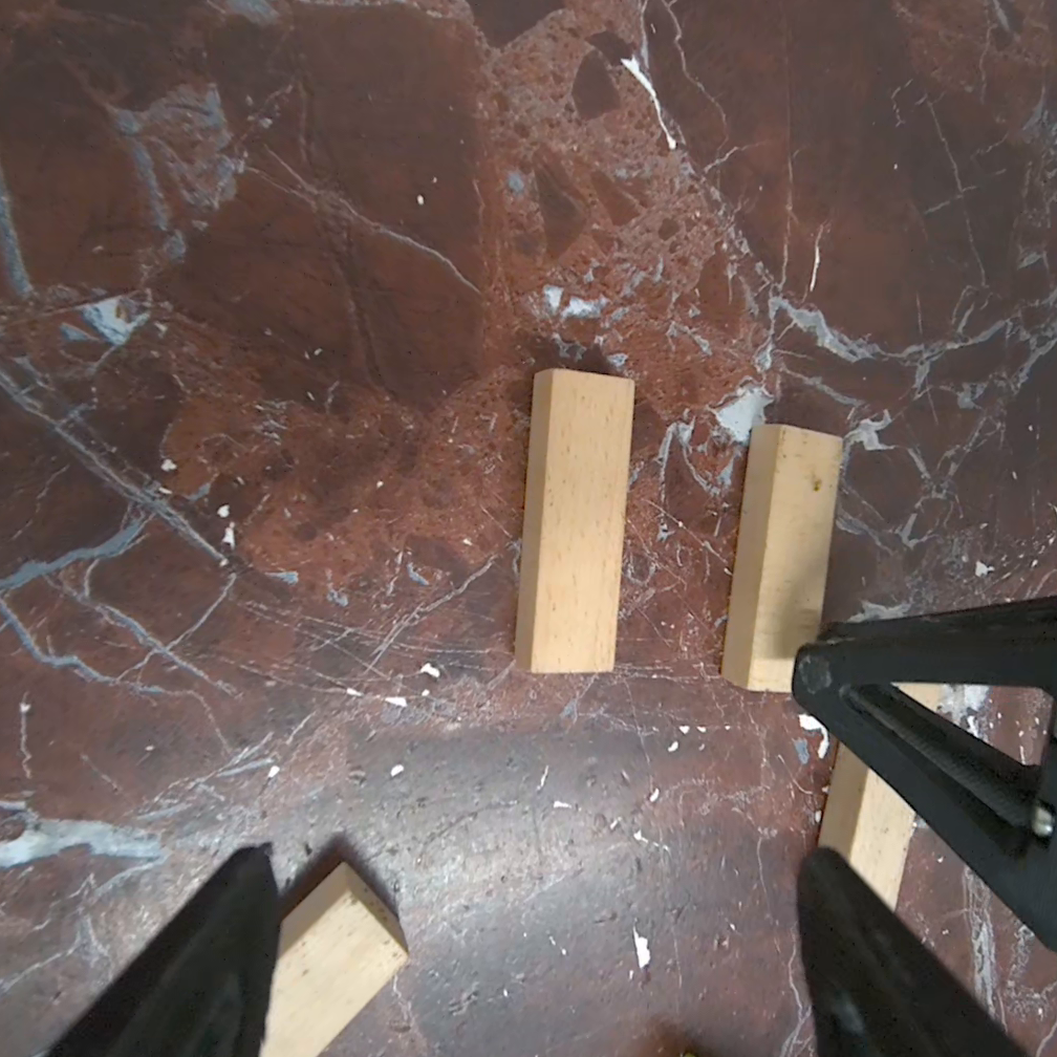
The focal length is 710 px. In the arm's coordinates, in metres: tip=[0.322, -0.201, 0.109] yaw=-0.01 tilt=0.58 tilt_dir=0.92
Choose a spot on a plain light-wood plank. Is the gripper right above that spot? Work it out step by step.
Plain light-wood plank: at (580, 429)
Spot straight below the gripper: (397, 695)
Error right in the picture ≈ 0.045 m
Error up in the picture ≈ 0.065 m
Picture right, in the arm's axes = (cos(yaw), sin(yaw)) = (cos(-0.01), sin(-0.01)) = (1.000, -0.010)
Picture up, in the arm's axes = (-sin(yaw), cos(yaw)) = (0.010, 1.000)
Move = error right × picture right + error up × picture up = 0.045 × (1.000, -0.010) + 0.065 × (0.010, 1.000) = (0.046, 0.065) m
Goal = tip + move = (0.322, -0.201) + (0.046, 0.065) = (0.368, -0.136) m
Distance to move = √(0.046² + 0.065²) = 0.080 m
Lined up (within 0.02 m)? 0.080 ≥ 0.02, so no
